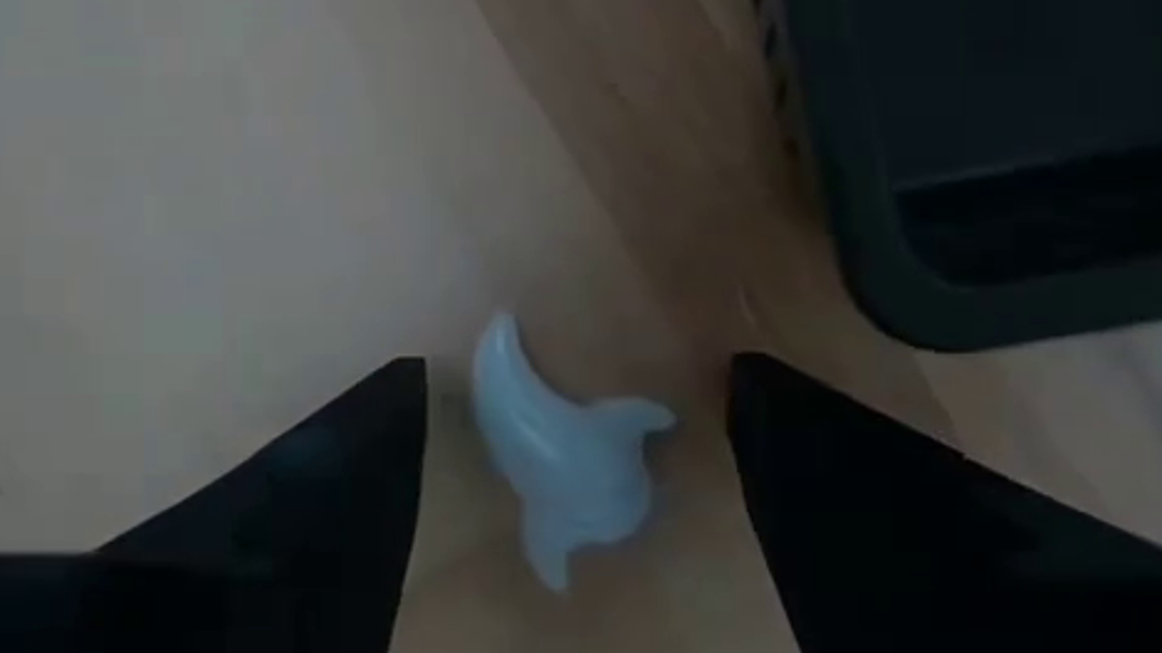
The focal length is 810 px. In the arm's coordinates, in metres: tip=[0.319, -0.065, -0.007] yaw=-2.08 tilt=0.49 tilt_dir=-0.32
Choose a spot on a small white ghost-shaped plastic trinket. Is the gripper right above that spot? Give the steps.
Small white ghost-shaped plastic trinket: pixel (562, 448)
Where the gripper would land: (580, 383)
Error right in the image ≈ -0.003 m
Error up in the image ≈ -0.009 m
Image right, in the arm's axes = (cos(yaw), sin(yaw)) = (cos(-2.08), sin(-2.08)) = (-0.487, -0.873)
Image up, in the arm's axes = (-sin(yaw), cos(yaw)) = (0.873, -0.487)
Move = error right × image right + error up × image up = -0.003 × (-0.487, -0.873) + (-0.009) × (0.873, -0.487) = (-0.006, 0.007) m
Goal = tip + move = (0.319, -0.065) + (-0.006, 0.007) = (0.313, -0.058) m
Distance to move = √((-0.006)² + 0.007²) = 0.009 m
Lined up (within 0.02 m)? 0.009 < 0.02, so yes
